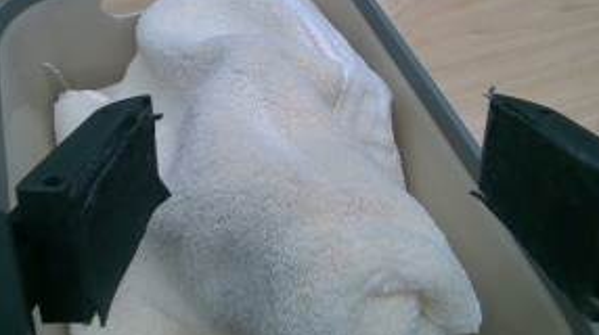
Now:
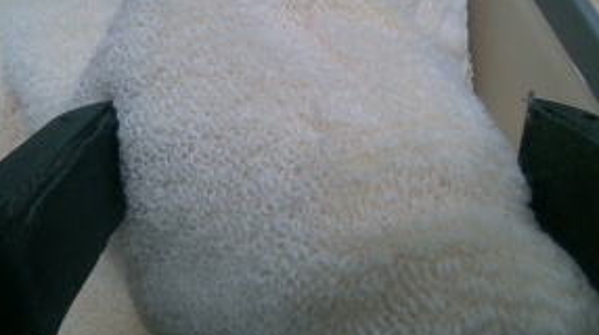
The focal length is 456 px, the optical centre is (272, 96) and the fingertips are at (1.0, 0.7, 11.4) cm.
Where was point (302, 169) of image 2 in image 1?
[290, 204]
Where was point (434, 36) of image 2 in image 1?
[369, 137]
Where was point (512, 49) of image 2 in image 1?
[422, 144]
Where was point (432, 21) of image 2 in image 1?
[367, 129]
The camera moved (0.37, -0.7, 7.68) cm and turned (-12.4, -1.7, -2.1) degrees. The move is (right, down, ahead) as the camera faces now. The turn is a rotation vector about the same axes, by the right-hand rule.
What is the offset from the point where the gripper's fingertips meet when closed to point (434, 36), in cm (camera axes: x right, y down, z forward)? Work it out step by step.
Match in image 1: (369, 137)
Lens distortion: small
Corrected for the turn = (369, 137) rotated by (12.4, 1.7, 2.1) degrees = (384, 42)
Disparity in x = 384 - 434 = -50 px
Pixels from centre = 384 - 272 = 112 px
Depth = (focal length * move right - pixels from centre * move ahead) / disparity = (456 * 0.37 - 112 * 7.68) / (-50) = (168.72 - 860.16) / (-50) = -691.44 / (-50) = 13.8 cm
Right of the camera = (x - centre x) * depth / focal length = (434 - 272) * 13.8 / 456 = 4.9 cm
Down from the camera = (y - centre y) * depth / focal length = (36 - 96) * 13.8 / 456 = -1.8 cm
Offset = (right, down, depth) - fingertips = (4.9, -1.8, 13.8) - (1.0, 0.7, 11.4) = (3.9, -2.5, 2.4) cm
Between the fingers? no
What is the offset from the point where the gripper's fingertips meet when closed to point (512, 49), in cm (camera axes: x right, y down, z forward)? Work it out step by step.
Match in image 1: (422, 144)
Lens distortion: small
Corrected for the turn = (422, 144) rotated by (12.4, 1.7, 2.1) degrees = (437, 51)
Disparity in x = 437 - 512 = -75 px
Pixels from centre = 437 - 272 = 165 px
Depth = (focal length * move right - pixels from centre * move ahead) / disparity = (456 * 0.37 - 165 * 7.68) / (-75) = (168.72 - 1267.2) / (-75) = -1098.48 / (-75) = 14.6 cm
Right of the camera = (x - centre x) * depth / focal length = (512 - 272) * 14.6 / 456 = 7.7 cm
Down from the camera = (y - centre y) * depth / focal length = (49 - 96) * 14.6 / 456 = -1.5 cm
Offset = (right, down, depth) - fingertips = (7.7, -1.5, 14.6) - (1.0, 0.7, 11.4) = (6.7, -2.2, 3.2) cm
Between the fingers? no
